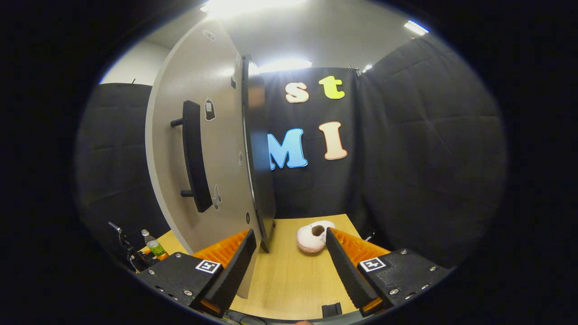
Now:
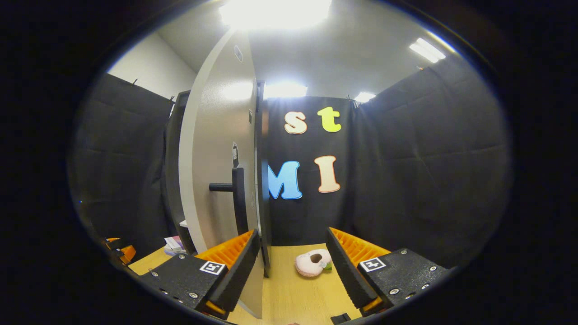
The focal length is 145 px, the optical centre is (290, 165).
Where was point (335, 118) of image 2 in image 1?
[337, 86]
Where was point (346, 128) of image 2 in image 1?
[350, 95]
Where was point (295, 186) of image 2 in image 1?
[300, 154]
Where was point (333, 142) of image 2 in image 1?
[338, 109]
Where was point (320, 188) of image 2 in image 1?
[326, 155]
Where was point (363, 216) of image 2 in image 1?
[372, 186]
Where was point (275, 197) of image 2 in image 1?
[281, 166]
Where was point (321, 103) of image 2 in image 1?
[322, 73]
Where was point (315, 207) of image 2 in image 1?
[321, 175]
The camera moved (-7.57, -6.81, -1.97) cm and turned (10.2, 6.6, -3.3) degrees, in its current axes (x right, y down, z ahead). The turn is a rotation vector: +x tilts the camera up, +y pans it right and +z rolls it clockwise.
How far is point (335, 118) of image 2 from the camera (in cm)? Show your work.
In image 1: (337, 86)
Lens distortion: too large to triangulate
Estimated depth ≈ 104.5 cm
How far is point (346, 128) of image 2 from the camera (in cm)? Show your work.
In image 1: (350, 95)
Lens distortion: too large to triangulate
Estimated depth ≈ 101.8 cm
